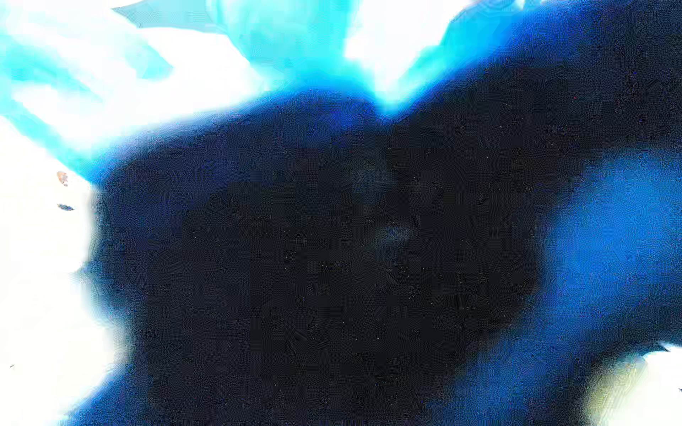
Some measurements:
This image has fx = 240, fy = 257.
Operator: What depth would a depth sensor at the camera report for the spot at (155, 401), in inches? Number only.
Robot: 1.8
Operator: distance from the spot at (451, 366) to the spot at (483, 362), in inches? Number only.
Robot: 0.2
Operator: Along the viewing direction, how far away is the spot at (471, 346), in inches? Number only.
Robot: 1.7
